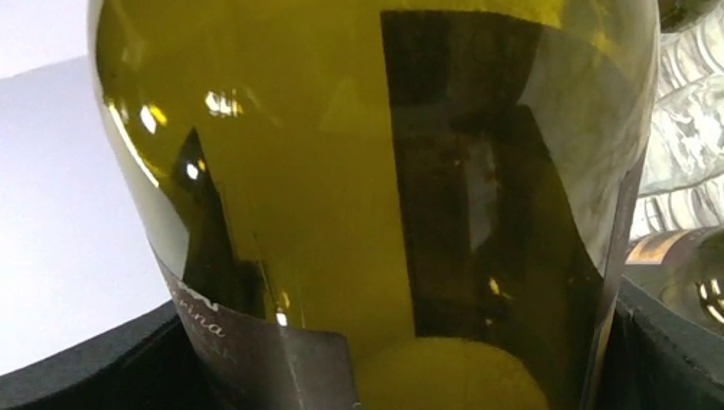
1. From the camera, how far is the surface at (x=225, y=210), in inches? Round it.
~3 in.
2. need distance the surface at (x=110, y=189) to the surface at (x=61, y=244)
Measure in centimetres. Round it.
~8 cm.
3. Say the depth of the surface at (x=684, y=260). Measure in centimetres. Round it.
~34 cm.
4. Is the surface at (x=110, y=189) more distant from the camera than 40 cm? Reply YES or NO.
YES.
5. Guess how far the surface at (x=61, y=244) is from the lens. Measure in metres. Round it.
~0.75 m.
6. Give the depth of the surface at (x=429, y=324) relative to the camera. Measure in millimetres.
~69 mm.
